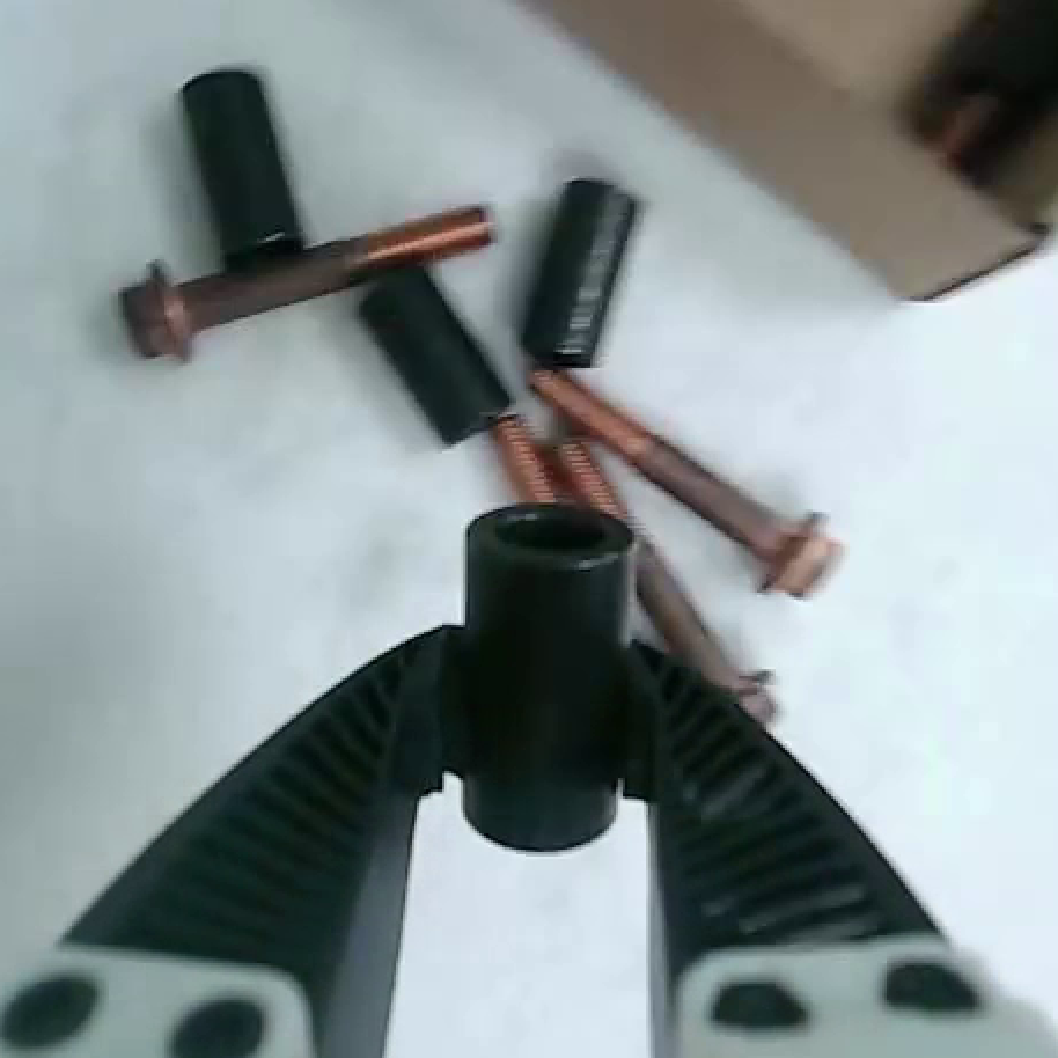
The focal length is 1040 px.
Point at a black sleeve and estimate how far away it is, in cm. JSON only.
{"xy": [547, 658], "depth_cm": 12.4}
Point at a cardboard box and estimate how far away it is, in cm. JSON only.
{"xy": [741, 68], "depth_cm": 18.5}
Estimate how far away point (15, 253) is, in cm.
21.4
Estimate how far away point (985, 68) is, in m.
0.213
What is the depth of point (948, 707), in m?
0.230
